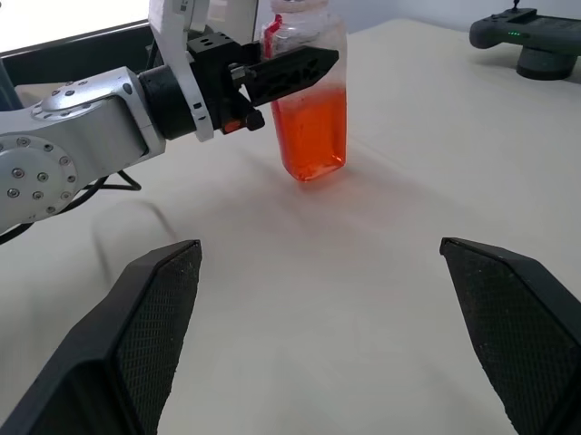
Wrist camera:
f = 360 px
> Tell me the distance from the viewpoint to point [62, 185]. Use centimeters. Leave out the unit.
22.5
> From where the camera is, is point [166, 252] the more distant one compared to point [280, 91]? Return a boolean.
false
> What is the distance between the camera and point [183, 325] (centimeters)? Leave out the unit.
8.6
